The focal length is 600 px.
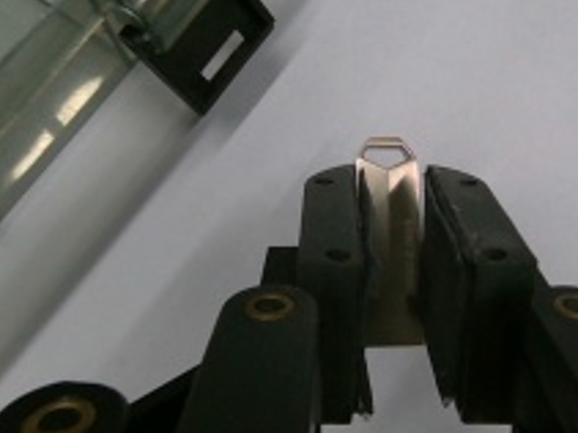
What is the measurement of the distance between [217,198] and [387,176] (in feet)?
0.163

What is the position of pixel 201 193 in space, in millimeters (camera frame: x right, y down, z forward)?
(-19, -5, 137)

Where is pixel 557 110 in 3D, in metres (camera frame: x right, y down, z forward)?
(0.067, -0.026, 0.141)

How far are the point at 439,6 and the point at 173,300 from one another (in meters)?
0.095

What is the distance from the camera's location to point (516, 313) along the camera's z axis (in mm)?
67

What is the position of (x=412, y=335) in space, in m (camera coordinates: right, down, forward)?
(0.020, 0.019, 0.093)

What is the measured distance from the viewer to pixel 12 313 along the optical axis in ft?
0.436

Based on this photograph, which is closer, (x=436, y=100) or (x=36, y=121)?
(x=36, y=121)

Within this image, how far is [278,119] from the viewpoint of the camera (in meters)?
0.140

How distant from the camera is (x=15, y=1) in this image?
14.4 cm

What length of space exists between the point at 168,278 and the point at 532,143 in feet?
0.300

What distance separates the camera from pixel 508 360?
68mm

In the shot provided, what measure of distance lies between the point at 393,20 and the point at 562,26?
0.044 m

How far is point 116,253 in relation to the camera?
135 millimetres

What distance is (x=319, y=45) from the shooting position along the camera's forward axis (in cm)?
14.3

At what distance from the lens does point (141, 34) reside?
0.376 feet

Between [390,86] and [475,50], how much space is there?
0.94 inches

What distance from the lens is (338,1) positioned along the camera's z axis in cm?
14.5
